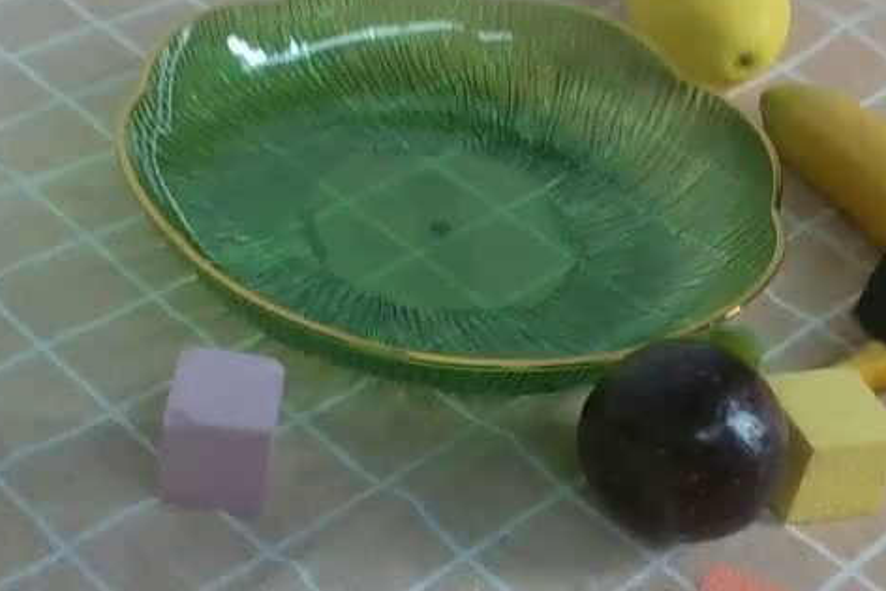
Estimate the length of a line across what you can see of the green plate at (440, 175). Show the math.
Actual size ≈ 23.9 cm
Opposite edges: (120, 122), (785, 249)
Size in pixels = √((785 - 120)² + (249 - 122)²) = 677 px
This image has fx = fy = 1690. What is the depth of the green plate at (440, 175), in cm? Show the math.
Distance = focal length · actual size / size in pixels = 1690 · 23.9 / 677 = 59.7 cm
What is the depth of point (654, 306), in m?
0.586
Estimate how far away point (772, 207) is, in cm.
60.6
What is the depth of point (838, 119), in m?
0.664
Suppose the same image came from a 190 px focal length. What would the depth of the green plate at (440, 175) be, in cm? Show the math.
Distance = focal length · actual size / size in pixels = 190 · 23.9 / 677 = 6.7 cm
